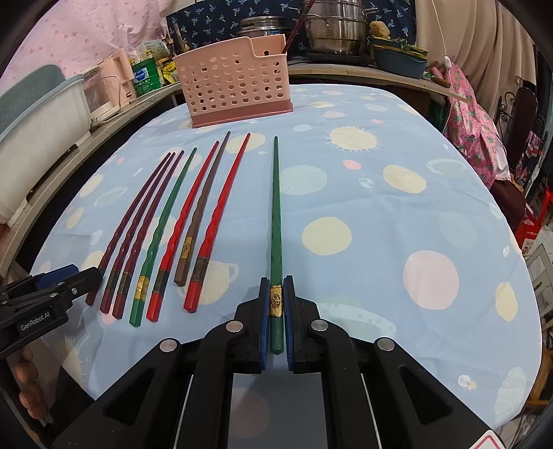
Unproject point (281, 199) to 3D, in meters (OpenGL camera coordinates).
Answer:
(0.003, 0.028, -0.181)

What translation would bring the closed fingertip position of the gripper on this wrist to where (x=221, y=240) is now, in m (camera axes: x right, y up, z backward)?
(-0.045, 0.030, -0.031)

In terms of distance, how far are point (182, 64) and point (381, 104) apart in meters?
0.38

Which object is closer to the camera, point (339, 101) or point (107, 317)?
point (107, 317)

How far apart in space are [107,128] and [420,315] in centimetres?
61.5

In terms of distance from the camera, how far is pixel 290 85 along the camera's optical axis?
48.4 centimetres

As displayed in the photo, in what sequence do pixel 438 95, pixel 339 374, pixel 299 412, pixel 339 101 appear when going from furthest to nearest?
pixel 438 95, pixel 339 101, pixel 299 412, pixel 339 374

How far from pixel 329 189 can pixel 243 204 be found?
0.249 feet

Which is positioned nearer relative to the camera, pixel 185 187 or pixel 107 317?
pixel 107 317

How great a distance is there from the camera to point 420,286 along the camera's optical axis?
11.4 cm

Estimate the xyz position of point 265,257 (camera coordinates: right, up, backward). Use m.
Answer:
(-0.008, -0.017, -0.146)

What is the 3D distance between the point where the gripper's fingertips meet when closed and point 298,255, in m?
0.03

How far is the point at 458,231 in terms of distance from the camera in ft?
0.44

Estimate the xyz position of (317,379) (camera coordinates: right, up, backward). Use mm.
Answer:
(20, -77, -92)

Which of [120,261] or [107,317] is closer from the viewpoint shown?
[107,317]

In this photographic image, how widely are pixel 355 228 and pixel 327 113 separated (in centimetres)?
24.4

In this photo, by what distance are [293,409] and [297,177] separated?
0.18 m

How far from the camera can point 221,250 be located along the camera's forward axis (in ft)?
0.51

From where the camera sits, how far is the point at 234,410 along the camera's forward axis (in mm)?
83

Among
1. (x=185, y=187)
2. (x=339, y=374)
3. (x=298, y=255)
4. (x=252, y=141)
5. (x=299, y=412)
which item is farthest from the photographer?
(x=252, y=141)

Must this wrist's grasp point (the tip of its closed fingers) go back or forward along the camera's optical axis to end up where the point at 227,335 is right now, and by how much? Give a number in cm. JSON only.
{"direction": "back", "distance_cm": 6.4}

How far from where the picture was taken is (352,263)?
13.4 centimetres

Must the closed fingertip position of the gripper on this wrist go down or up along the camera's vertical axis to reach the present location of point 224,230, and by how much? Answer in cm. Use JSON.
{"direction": "up", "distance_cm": 3.7}

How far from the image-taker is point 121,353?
0.341ft

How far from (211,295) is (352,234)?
0.351 feet

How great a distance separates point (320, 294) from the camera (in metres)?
0.12

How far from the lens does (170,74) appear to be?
30.28 inches
